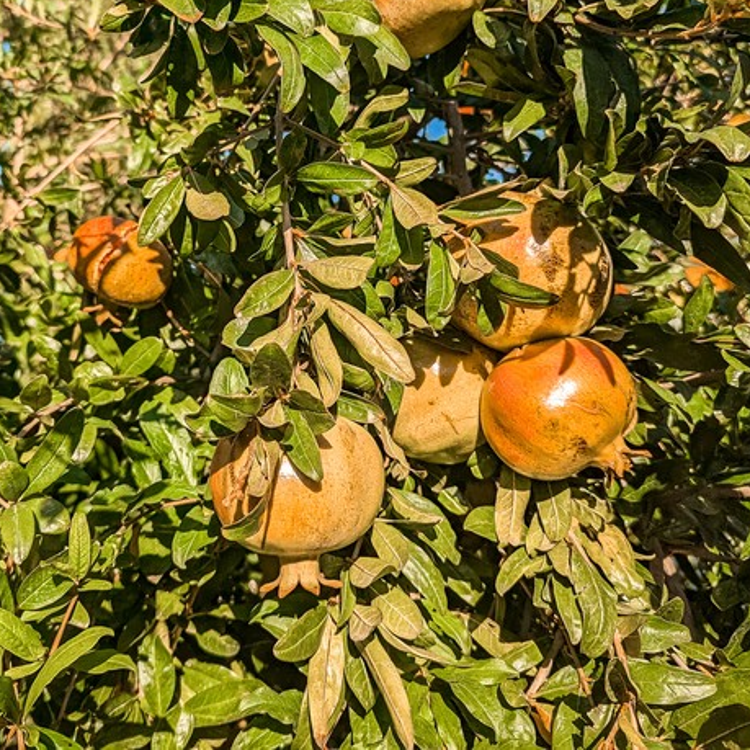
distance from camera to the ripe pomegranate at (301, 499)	46 cm
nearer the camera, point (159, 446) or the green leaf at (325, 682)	the green leaf at (325, 682)
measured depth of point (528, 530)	54 cm
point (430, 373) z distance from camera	54 cm
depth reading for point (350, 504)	47 cm
